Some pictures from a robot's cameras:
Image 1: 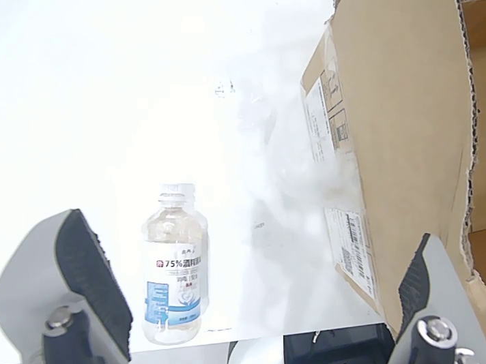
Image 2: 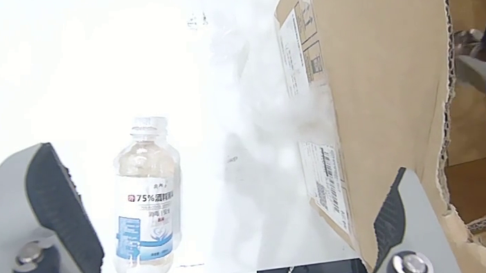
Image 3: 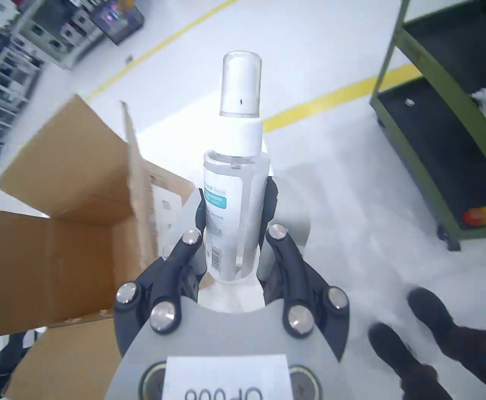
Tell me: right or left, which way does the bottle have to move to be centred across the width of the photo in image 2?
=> right
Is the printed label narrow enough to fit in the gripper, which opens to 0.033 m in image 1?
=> Nope
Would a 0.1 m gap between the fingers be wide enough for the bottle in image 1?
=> Yep
